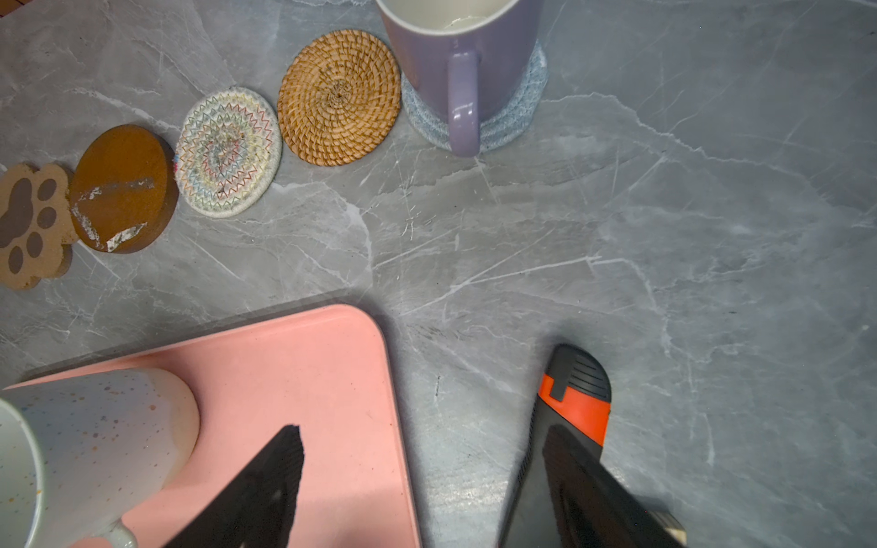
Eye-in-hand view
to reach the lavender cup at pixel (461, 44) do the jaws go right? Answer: yes
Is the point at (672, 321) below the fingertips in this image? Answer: no
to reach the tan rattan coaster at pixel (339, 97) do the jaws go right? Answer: no
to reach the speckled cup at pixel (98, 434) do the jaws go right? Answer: no
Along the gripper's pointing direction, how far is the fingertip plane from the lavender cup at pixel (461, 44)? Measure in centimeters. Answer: 10.5 centimeters
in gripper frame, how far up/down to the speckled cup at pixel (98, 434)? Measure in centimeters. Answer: 7.1 centimeters down
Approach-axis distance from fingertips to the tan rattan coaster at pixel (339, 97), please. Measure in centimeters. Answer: 21.4 centimeters
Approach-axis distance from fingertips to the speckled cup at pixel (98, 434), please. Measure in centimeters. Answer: 5.5 centimeters
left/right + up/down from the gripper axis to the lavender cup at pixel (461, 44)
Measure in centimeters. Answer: 1.7 centimeters right; 10.9 centimeters up
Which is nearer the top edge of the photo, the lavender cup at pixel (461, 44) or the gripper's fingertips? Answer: the lavender cup at pixel (461, 44)
